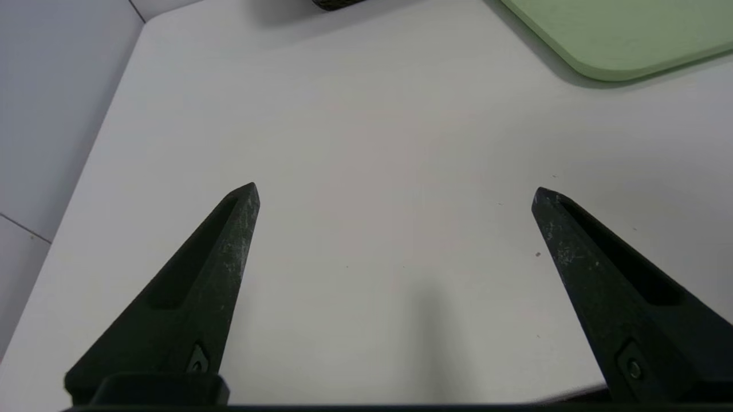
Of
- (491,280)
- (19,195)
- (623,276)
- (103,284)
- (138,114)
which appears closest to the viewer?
(623,276)

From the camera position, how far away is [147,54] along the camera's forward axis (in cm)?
47.5

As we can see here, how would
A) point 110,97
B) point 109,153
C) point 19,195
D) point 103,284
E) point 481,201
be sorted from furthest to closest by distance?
point 110,97
point 109,153
point 19,195
point 103,284
point 481,201

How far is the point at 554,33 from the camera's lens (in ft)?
1.017

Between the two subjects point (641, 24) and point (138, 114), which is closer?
point (641, 24)

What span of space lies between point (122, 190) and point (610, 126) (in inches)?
14.81

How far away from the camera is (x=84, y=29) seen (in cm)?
41.8

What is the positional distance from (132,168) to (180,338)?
316 millimetres

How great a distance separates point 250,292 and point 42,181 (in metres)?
0.236

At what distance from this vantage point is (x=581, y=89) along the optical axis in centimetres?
26.6

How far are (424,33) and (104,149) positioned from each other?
33.2 centimetres

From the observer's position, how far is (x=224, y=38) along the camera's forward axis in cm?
45.1

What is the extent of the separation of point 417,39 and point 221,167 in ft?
0.717

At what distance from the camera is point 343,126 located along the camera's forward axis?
0.298m

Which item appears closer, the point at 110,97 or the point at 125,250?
the point at 125,250

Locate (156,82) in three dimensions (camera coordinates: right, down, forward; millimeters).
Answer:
(-240, -145, 419)

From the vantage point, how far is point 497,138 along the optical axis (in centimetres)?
25.5

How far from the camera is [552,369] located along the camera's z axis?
0.537ft

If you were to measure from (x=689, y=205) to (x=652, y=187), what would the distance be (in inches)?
0.73

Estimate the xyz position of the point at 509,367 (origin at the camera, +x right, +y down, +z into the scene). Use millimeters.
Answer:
(66, 73, 168)

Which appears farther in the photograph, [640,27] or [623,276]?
[640,27]

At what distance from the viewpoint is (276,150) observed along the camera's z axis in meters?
0.298

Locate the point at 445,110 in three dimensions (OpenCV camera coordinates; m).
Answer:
(0.061, -0.076, 0.284)
